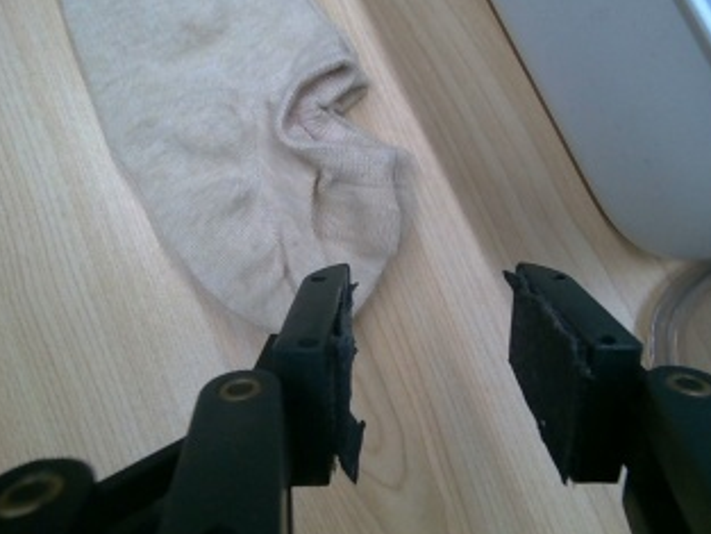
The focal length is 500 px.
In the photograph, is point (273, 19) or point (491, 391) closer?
point (491, 391)

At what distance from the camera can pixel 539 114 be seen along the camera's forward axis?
177 mm

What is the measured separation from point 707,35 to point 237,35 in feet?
0.485

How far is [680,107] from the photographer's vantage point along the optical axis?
11.0 cm

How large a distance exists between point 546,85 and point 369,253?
8.4 cm

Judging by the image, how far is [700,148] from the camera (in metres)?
0.111

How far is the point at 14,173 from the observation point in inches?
6.85

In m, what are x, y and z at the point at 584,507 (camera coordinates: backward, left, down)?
(-0.156, -0.075, 0.079)

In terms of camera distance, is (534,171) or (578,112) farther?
(534,171)

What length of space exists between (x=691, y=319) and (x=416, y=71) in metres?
0.132

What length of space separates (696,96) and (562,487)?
123mm

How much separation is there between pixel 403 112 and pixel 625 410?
5.33 inches

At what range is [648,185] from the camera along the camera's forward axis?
0.444 ft

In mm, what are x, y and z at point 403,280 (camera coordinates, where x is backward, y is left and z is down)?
(-168, -16, 5)

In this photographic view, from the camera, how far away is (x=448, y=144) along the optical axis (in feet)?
0.575

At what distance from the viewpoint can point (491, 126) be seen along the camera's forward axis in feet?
0.578

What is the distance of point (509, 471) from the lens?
15.8cm

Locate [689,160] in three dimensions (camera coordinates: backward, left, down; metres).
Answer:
(-0.116, -0.083, -0.026)

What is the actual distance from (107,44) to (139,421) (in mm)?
131

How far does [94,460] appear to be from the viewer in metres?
0.160
